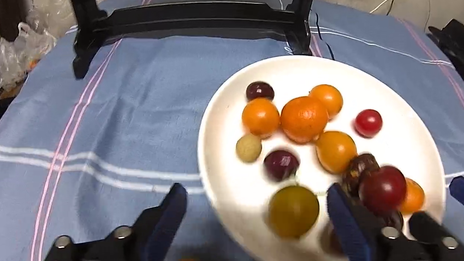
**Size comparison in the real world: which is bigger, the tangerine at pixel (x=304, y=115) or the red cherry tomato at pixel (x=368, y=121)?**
The tangerine.

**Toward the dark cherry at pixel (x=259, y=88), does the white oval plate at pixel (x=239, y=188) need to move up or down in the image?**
Up.

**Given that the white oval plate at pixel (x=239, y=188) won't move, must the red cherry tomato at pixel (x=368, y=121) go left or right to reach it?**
Left.

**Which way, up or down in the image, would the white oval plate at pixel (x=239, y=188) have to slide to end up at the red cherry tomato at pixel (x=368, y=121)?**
Up.

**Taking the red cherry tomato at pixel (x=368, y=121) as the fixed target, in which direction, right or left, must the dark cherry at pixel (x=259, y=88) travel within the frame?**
Right.

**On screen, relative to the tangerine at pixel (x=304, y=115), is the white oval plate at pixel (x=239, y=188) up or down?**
Down.

